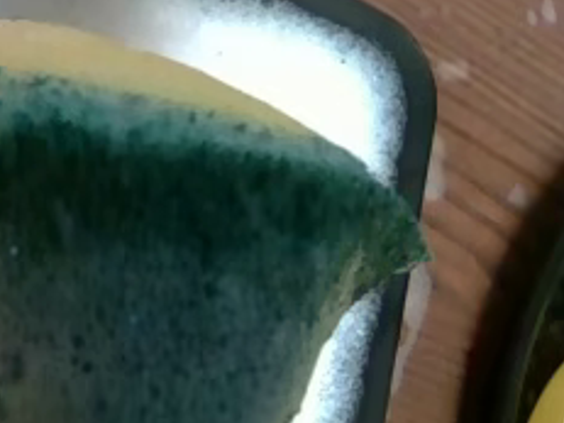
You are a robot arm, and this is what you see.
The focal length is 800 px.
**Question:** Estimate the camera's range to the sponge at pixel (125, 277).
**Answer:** 6.4 cm

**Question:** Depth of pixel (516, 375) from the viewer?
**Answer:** 30.0 cm

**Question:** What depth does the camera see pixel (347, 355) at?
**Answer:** 23.8 cm

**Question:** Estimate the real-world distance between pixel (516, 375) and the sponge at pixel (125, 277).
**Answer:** 25.9 cm

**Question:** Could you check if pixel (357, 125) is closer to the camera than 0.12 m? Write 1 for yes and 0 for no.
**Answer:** 0

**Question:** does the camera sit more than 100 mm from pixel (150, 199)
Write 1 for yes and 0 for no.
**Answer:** 0

